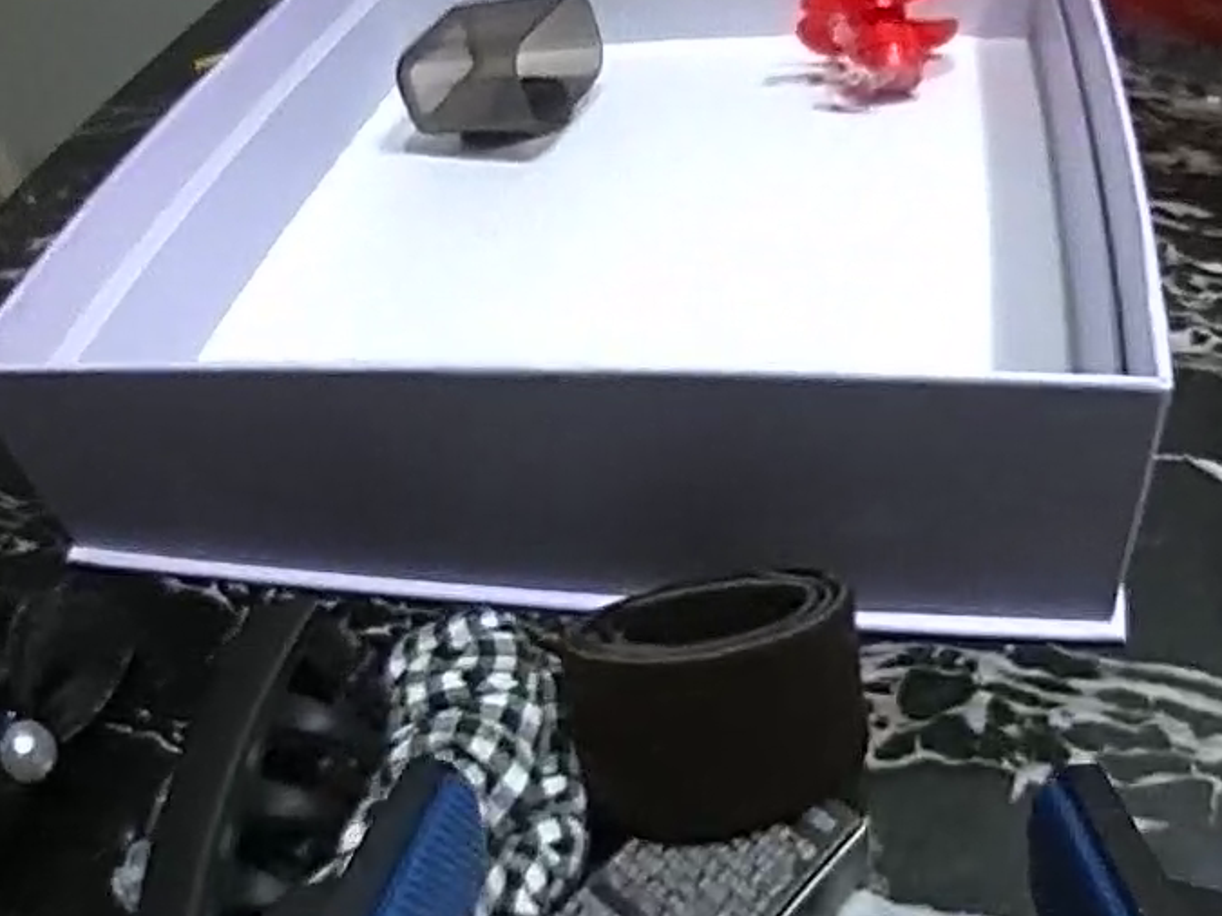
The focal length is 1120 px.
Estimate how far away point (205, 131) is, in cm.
25.5
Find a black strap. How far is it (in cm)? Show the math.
Pixel: (712, 699)
Edges: (569, 727), (860, 690)
Apparent span = sqrt((860 - 569)^2 + (727 - 690)^2) = 293 px
Physical span: about 4.0 cm
Depth = focal length * physical span / apparent span = 1120 * 4.0 / 293 = 15.3 cm
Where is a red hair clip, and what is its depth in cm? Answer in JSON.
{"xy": [864, 29], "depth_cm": 29.6}
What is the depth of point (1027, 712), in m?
0.179
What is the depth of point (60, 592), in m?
0.208
